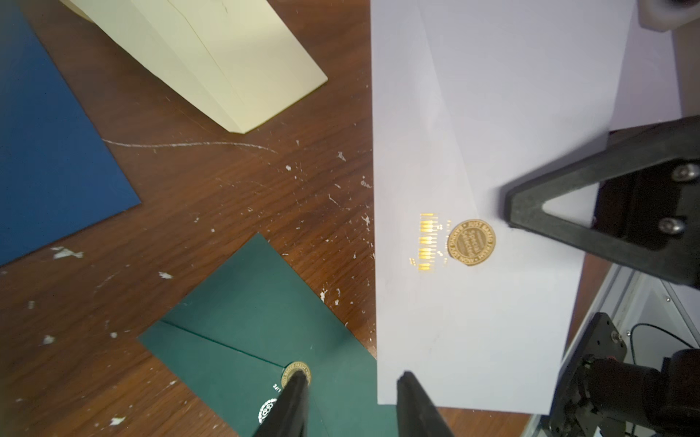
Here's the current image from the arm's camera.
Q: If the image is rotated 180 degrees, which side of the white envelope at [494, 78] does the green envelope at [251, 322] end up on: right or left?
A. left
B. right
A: B
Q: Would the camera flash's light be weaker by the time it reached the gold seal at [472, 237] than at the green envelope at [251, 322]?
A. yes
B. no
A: B
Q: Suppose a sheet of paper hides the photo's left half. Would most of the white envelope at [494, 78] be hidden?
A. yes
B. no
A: B
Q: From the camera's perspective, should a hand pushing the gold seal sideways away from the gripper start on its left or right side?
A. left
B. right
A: A
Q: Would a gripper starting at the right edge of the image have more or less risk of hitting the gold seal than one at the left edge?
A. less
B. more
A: B
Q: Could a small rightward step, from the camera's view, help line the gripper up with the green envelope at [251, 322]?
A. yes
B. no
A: B
